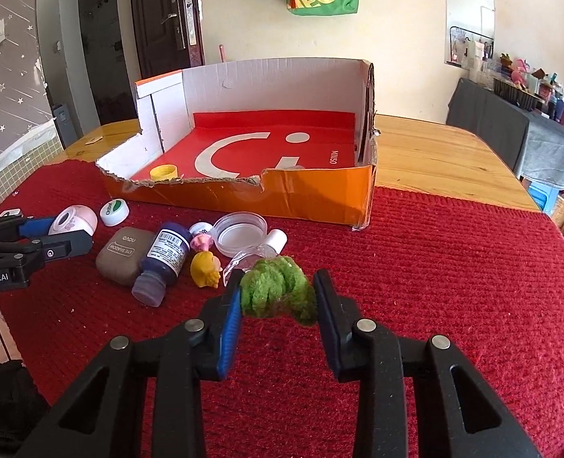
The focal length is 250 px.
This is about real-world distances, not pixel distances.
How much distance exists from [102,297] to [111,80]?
105.94 inches

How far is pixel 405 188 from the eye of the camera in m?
0.24

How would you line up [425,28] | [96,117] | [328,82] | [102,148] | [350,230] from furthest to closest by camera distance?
[96,117], [425,28], [102,148], [328,82], [350,230]

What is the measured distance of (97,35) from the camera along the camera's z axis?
4.675 feet

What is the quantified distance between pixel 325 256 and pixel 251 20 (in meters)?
1.37

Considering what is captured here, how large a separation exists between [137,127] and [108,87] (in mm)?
2295

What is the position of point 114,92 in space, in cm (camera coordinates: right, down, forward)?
(-168.9, -133.9, 185.3)

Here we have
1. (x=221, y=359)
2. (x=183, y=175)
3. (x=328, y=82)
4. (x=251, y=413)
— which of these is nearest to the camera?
(x=221, y=359)

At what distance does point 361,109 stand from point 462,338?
11.64 inches

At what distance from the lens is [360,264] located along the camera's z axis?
166mm

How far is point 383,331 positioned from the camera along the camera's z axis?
2.92 inches

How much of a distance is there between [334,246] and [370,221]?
42mm

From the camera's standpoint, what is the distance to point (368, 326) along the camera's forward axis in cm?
7.8

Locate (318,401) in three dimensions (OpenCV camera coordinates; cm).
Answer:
(1.8, 8.5, 10.2)

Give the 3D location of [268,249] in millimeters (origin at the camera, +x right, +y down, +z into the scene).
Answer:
(-9, 14, 165)

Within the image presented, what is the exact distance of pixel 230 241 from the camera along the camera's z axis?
0.18 m

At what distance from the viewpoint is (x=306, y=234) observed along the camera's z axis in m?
0.19

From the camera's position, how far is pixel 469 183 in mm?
241

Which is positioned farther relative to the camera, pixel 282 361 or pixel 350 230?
pixel 350 230

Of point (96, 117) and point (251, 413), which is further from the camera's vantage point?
point (96, 117)

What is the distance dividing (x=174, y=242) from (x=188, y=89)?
0.986 feet

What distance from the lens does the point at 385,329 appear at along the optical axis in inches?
2.97
